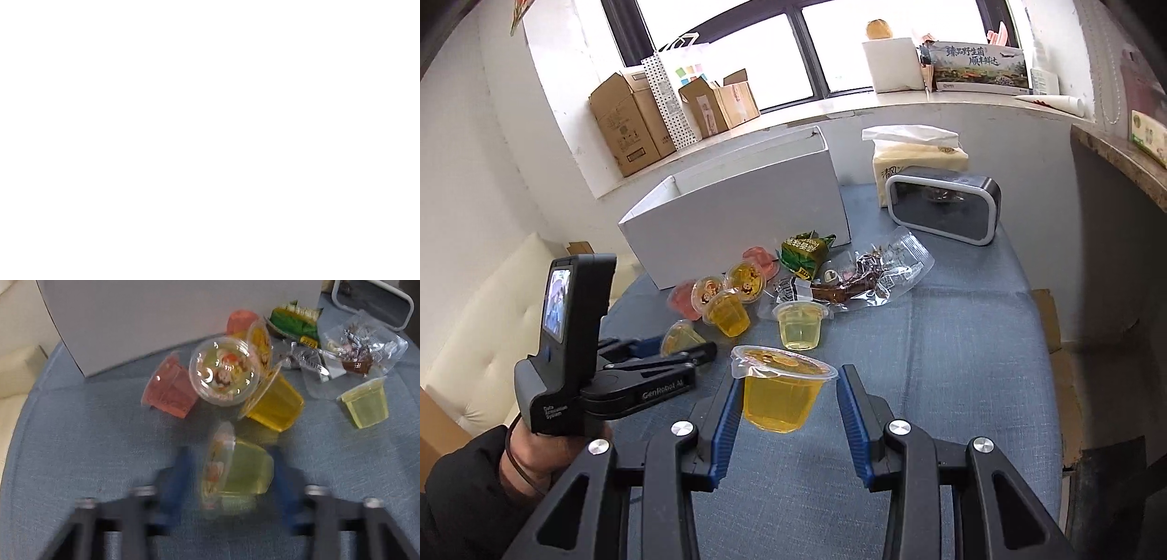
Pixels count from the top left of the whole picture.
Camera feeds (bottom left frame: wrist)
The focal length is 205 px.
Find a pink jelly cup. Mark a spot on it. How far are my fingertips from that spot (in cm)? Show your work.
Where the fingertips would meet: pixel (230, 452), depth ≈ 13.1 cm
Pink jelly cup: pixel (171, 391), depth ≈ 12.8 cm
Forward = object depth - fingertip depth = 12.8 - 13.1 = -0.3 cm
Right of the fingertips ≈ -3.8 cm
Down from the fingertips ≈ -3.9 cm
Straight-line distance = √(forward² + right² + down²) = √((-0.3)² + (-3.8)² + (-3.9)²) = 5.5 cm
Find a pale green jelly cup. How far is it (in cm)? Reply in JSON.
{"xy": [241, 468], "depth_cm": 9.8}
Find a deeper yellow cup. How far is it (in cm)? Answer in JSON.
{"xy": [276, 403], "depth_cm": 12.9}
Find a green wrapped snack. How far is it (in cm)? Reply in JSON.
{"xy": [296, 320], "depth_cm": 18.5}
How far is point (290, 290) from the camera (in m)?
0.194
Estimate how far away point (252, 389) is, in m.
0.134
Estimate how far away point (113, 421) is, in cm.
14.4
